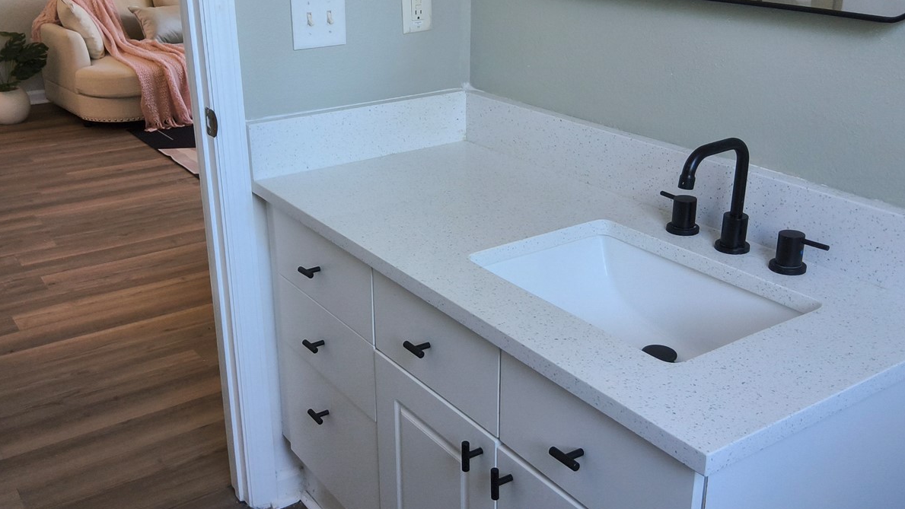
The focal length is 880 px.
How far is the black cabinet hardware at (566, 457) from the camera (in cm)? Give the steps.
Edge pixels: (548, 452), (583, 454)
Real span: about 4.4 cm
Apparent span = sqrt((583 - 548)^2 + (454 - 452)^2) = 35 px
Depth = focal length * real span / apparent span = 880 * 4.4 / 35 = 110.6 cm
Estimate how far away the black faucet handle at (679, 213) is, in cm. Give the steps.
Edge pixels: (680, 194), (680, 235)
Real span: about 7.0 cm
Apparent span = 235 - 194 = 41 px
Depth = focal length * real span / apparent span = 880 * 7.0 / 41 = 150.2 cm
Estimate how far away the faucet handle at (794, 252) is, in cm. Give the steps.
Edge pixels: (778, 232), (829, 248)
Real span: about 7.9 cm
Apparent span = sqrt((829 - 778)^2 + (248 - 232)^2) = 53 px
Depth = focal length * real span / apparent span = 880 * 7.9 / 53 = 131.2 cm
